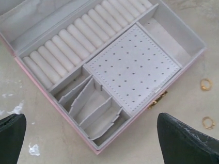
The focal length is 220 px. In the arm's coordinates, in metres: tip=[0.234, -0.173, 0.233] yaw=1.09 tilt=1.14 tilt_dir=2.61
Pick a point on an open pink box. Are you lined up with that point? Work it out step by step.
Open pink box: pixel (194, 52)
Where the gripper would land if lowered vertically: (83, 134)
Error right in the image ~ 0.176 m
Error up in the image ~ 0.130 m
Image right, in the arm's axes = (cos(yaw), sin(yaw)) = (cos(1.09), sin(1.09)) = (0.462, 0.887)
Image up, in the arm's axes = (-sin(yaw), cos(yaw)) = (-0.887, 0.462)
Move = error right * image right + error up * image up = 0.176 * (0.462, 0.887) + 0.130 * (-0.887, 0.462) = (-0.034, 0.216) m
New position = tip + move = (0.234, -0.173) + (-0.034, 0.216) = (0.200, 0.043) m
Distance to move = sqrt((-0.034)**2 + 0.216**2) = 0.219 m
Lined up (within 0.02 m)? 0.219 >= 0.02, so no
